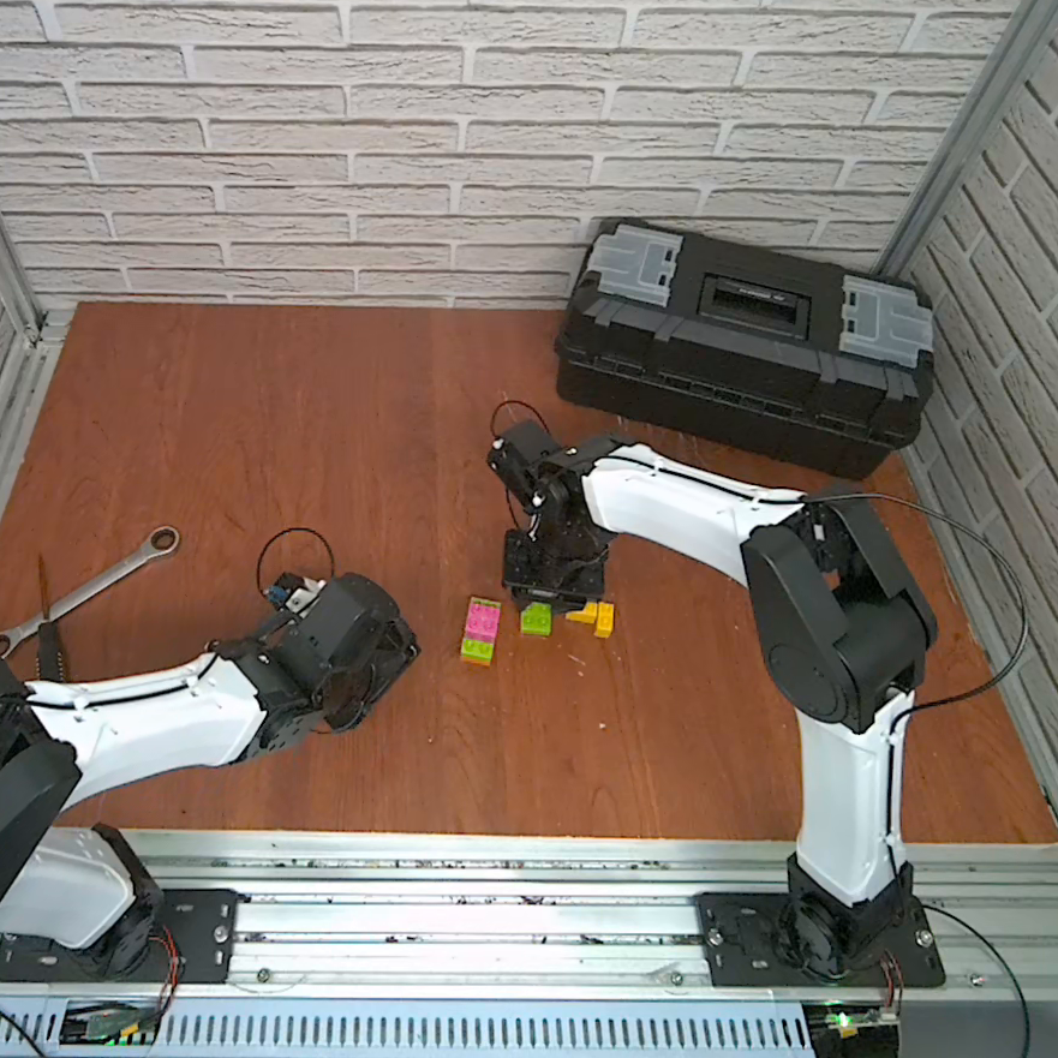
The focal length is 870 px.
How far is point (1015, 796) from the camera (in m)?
0.842
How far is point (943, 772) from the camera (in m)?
0.852
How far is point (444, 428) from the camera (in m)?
1.122
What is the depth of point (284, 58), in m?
0.969
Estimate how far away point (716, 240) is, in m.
1.142
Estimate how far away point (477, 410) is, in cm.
113.6
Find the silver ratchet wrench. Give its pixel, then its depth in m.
(162, 544), 0.992 m
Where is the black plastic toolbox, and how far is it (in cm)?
(787, 358), 96.6 cm
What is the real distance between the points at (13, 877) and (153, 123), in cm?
82.8
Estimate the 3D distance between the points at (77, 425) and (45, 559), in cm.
19.8
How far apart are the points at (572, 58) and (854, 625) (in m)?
0.682
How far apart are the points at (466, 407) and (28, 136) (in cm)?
63.3
